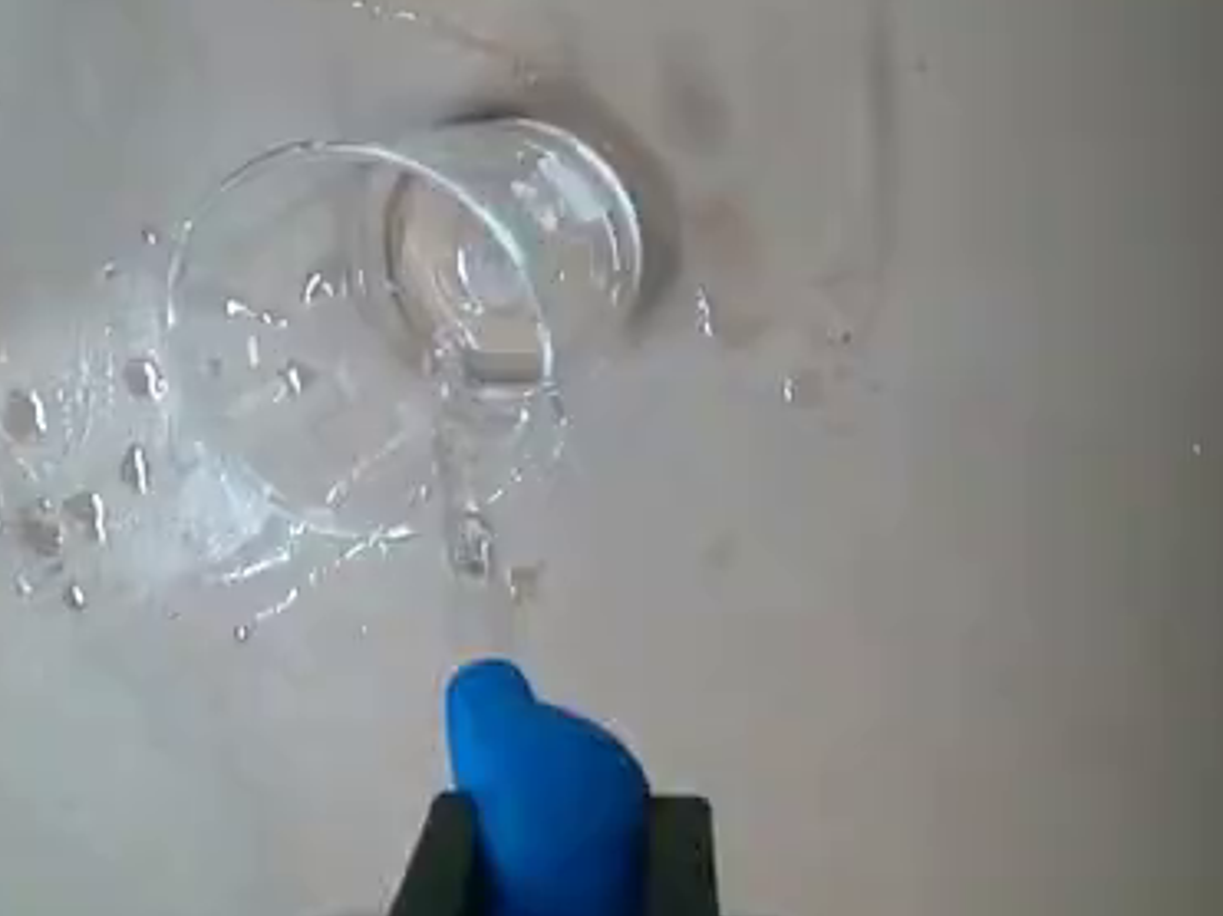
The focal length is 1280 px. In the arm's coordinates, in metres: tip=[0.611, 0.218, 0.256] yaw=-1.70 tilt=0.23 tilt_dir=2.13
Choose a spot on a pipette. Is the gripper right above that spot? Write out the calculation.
Pipette: pixel (552, 864)
Spot straight below the gripper: (577, 854)
Error right in the picture ≈ 0.002 m
Error up in the picture ≈ 0.010 m
Picture right, in the arm's axes = (cos(yaw), sin(yaw)) = (cos(-1.70), sin(-1.70)) = (-0.129, -0.992)
Picture up, in the arm's axes = (-sin(yaw), cos(yaw)) = (0.992, -0.129)
Move = error right * picture right + error up * picture up = 0.002 * (-0.129, -0.992) + 0.010 * (0.992, -0.129) = (0.010, -0.003) m
Goal = tip + move = (0.611, 0.218) + (0.010, -0.003) = (0.621, 0.215) m
Length of the move = sqrt(0.010^2 + (-0.003)^2) = 0.010 m
Lined up (within 0.02 m)? 0.010 < 0.02, so yes
